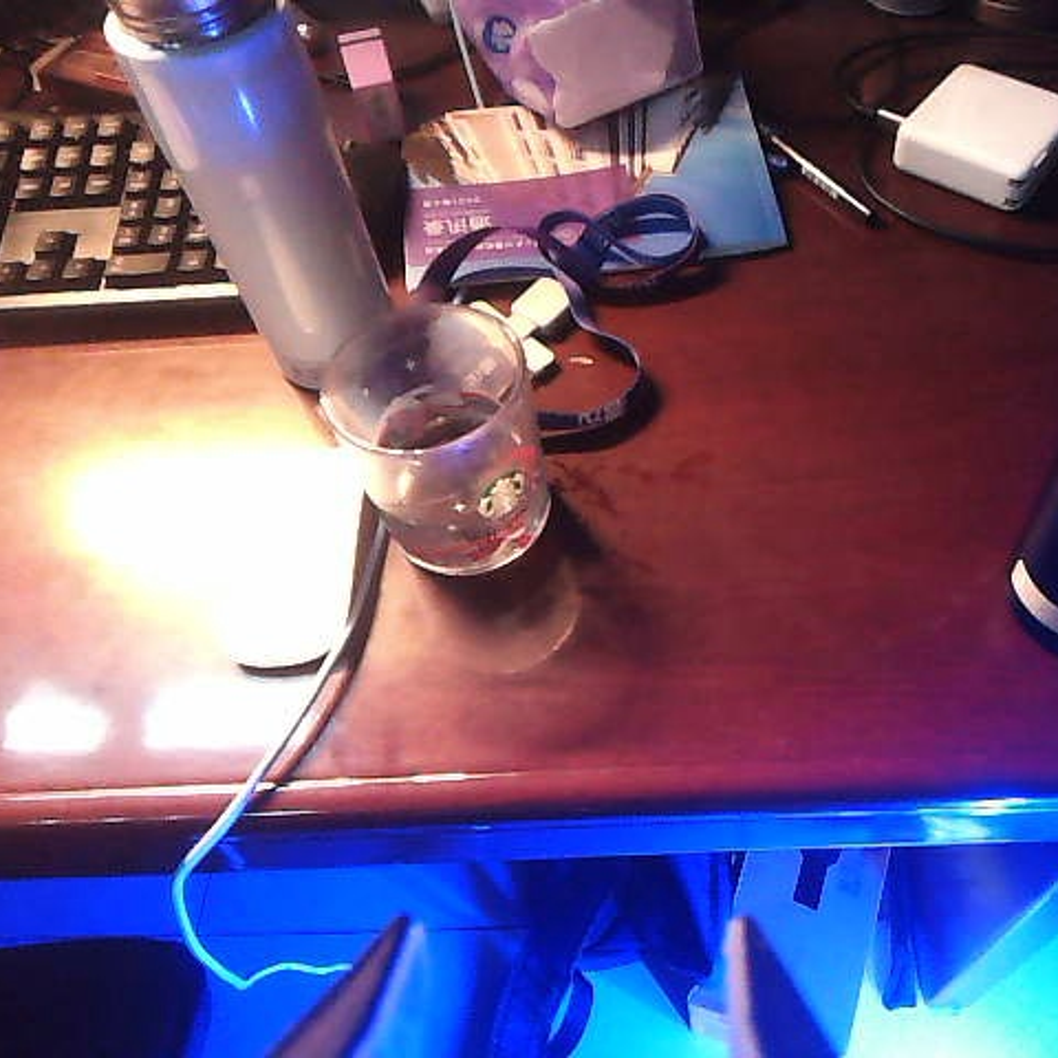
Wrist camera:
The physical width of the white adapter at pixel x=988, y=133 comes out to 82 mm.
A string stretched from the keyboard at pixel x=58, y=199 to the white bottle at pixel x=252, y=186 would measure 222 mm.
